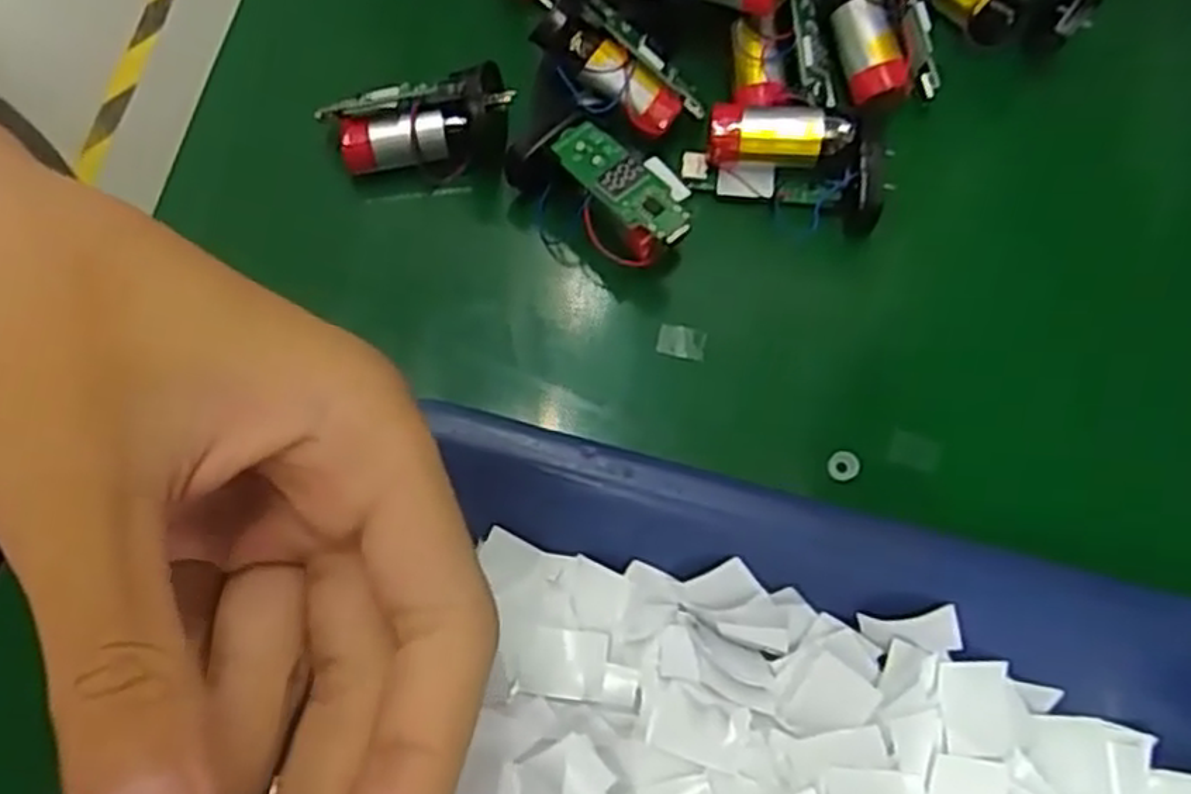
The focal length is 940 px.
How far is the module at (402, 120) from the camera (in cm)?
25.8
